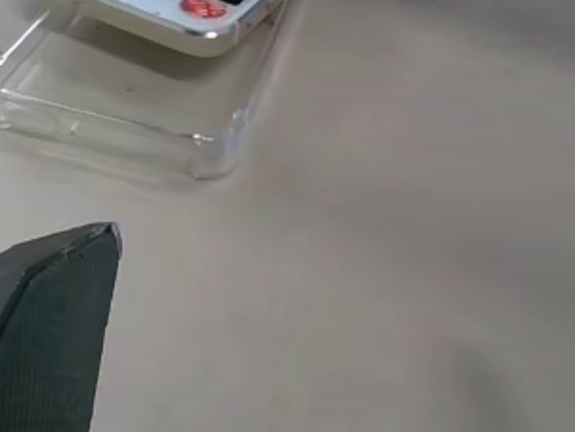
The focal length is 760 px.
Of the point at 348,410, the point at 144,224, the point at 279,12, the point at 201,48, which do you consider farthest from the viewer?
the point at 279,12

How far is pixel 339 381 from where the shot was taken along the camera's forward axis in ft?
0.45

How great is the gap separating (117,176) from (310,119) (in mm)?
53

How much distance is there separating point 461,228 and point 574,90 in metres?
0.08

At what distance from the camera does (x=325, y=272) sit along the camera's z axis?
0.509 ft

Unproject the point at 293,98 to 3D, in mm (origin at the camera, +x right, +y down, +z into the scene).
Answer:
(2, -31, 199)

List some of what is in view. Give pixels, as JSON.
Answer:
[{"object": "clear plastic phone case", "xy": [123, 115]}]

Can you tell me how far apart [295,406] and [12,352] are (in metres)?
0.07

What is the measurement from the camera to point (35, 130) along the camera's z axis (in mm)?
174

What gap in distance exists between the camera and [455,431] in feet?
0.43

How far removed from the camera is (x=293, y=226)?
0.16 metres

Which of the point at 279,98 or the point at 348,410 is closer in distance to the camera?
the point at 348,410

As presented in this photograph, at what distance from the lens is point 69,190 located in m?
0.16

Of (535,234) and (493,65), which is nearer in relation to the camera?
(535,234)

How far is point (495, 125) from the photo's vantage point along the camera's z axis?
0.670ft

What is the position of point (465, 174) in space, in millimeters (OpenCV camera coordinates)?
(44, -10, 187)

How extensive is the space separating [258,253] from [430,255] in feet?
0.12

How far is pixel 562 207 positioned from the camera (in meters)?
0.18
